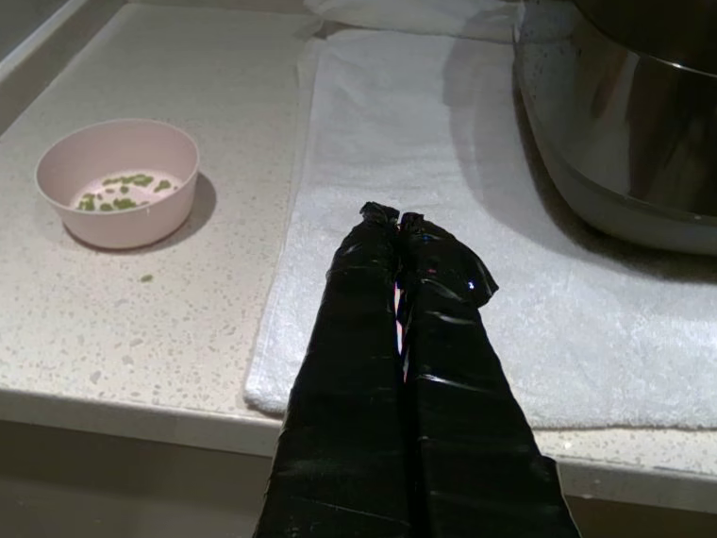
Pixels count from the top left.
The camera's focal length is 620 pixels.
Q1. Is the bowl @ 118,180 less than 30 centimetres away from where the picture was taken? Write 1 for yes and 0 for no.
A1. 0

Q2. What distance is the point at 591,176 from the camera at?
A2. The picture puts the point at 591,176 at a depth of 40.4 centimetres.

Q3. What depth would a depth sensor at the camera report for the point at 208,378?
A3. The camera is separated from the point at 208,378 by 37.5 centimetres.

